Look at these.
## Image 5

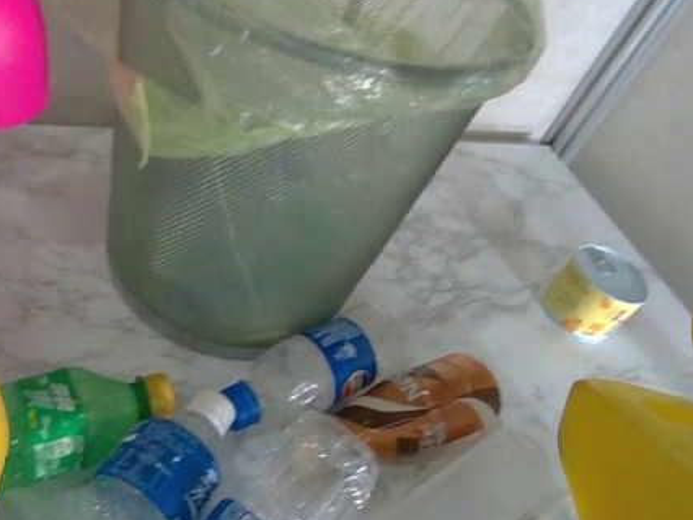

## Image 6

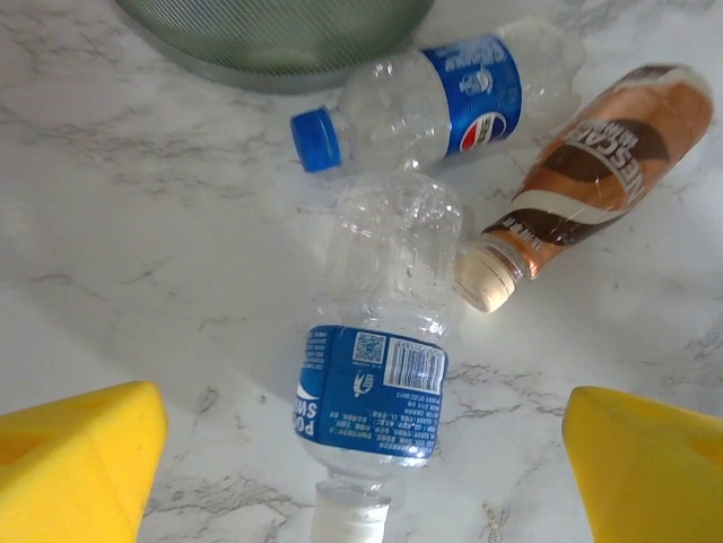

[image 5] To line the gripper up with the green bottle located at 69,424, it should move 12.3 centimeters to the left and 21.3 centimeters down.
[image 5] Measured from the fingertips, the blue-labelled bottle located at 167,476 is 29.0 centimeters away.
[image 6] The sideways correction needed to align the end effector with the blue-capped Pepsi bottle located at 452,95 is 4.1 centimeters to the right.
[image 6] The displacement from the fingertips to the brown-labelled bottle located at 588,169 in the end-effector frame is 11.0 centimeters to the right, 0.8 centimeters up and 14.9 centimeters forward.
